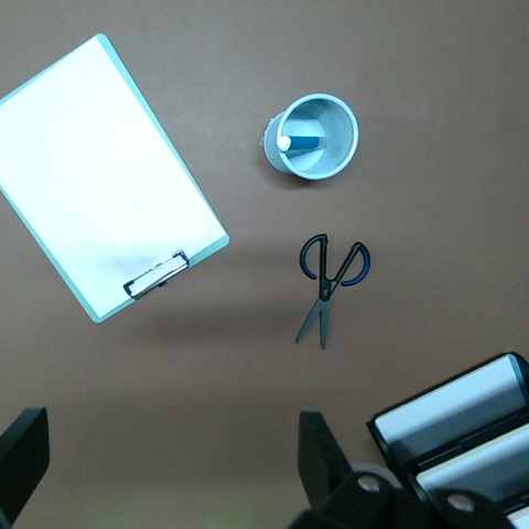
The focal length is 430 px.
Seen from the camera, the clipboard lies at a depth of 21.9 in.
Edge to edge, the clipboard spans 8.7 in.
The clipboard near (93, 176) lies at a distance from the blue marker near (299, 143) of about 10.4 in.
